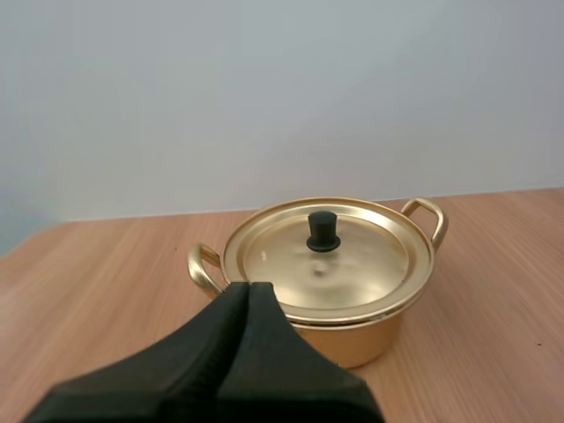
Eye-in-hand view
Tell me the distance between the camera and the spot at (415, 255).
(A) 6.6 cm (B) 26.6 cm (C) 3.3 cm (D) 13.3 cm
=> B
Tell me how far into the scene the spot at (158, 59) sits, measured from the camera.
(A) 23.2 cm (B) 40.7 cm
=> B
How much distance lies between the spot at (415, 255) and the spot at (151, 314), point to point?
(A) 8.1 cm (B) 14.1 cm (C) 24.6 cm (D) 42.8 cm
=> C
